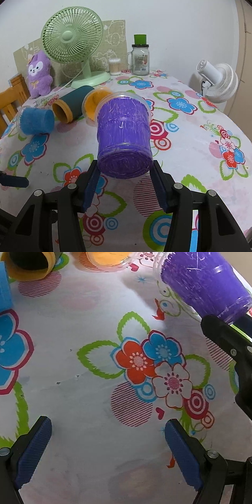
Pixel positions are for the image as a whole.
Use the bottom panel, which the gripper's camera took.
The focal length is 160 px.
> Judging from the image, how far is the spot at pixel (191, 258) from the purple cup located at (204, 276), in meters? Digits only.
0.018
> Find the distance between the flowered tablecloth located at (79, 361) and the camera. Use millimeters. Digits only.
134
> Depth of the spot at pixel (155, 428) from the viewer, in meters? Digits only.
0.133
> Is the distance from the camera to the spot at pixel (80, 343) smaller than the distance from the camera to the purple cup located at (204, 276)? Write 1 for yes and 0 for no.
0
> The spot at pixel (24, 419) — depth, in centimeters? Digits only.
11.2
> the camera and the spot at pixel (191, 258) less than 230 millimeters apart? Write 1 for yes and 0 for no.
1
